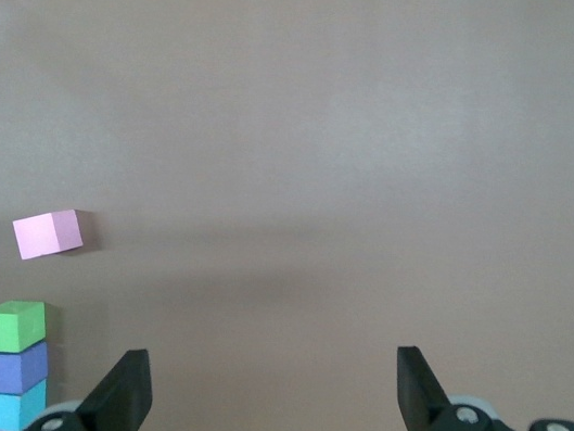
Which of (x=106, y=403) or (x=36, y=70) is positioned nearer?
(x=106, y=403)

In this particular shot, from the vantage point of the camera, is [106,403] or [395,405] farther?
[395,405]

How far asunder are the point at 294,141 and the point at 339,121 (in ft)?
0.24

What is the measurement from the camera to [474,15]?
0.59m

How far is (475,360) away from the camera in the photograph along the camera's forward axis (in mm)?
640

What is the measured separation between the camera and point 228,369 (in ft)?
2.25

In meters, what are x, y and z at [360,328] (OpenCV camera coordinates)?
(0.115, 0.175, 0.656)

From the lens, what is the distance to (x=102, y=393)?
12.2cm

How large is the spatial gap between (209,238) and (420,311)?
0.34 m

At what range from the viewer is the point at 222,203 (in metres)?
0.66

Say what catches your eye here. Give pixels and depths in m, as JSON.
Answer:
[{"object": "loose pink block", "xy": [48, 233], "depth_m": 0.632}]

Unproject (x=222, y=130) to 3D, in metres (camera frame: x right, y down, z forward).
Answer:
(-0.098, -0.131, 0.649)

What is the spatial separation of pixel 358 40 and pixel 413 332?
452mm

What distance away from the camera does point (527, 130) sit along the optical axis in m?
0.60

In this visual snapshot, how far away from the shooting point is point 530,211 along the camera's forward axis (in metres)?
0.61

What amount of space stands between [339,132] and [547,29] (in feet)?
1.10

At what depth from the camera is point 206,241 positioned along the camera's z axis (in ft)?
2.20

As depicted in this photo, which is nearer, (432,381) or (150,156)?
(432,381)
